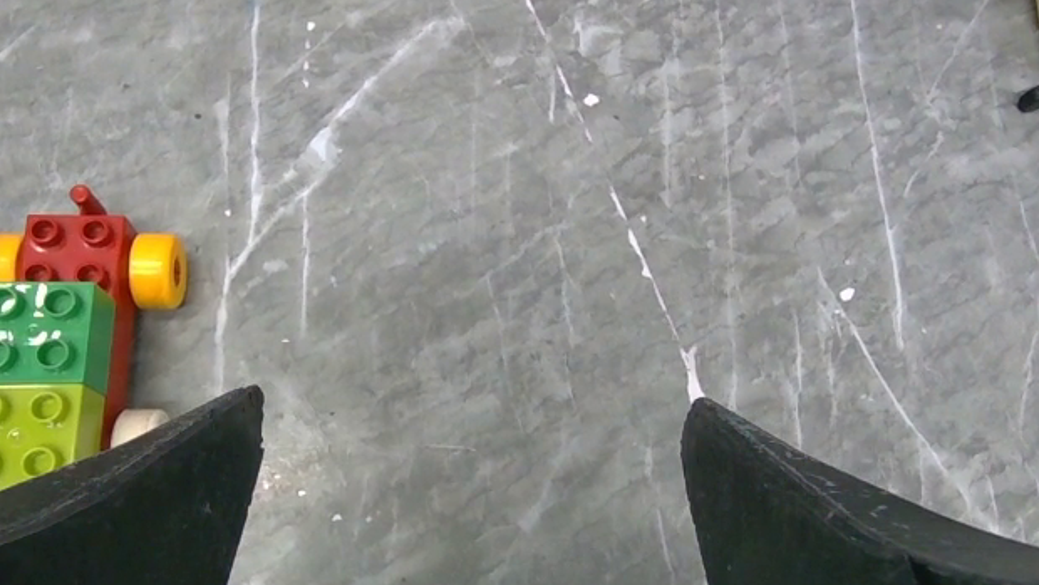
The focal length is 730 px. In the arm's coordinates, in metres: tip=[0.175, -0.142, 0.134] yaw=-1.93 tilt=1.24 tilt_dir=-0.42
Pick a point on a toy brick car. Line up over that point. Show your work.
Toy brick car: pixel (71, 275)
Where the gripper would land: (421, 483)
Error right in the image ~ -0.122 m
Error up in the image ~ 0.061 m
Image right, in the arm's axes = (cos(yaw), sin(yaw)) = (cos(-1.93), sin(-1.93)) = (-0.352, -0.936)
Image up, in the arm's axes = (-sin(yaw), cos(yaw)) = (0.936, -0.352)
Move = error right * image right + error up * image up = -0.122 * (-0.352, -0.936) + 0.061 * (0.936, -0.352) = (0.100, 0.093) m
Target = tip + move = (0.175, -0.142) + (0.100, 0.093) = (0.275, -0.049) m
Length of the move = sqrt(0.100**2 + 0.093**2) = 0.137 m
Already lined up (within 0.02 m)? 0.137 >= 0.02, so no
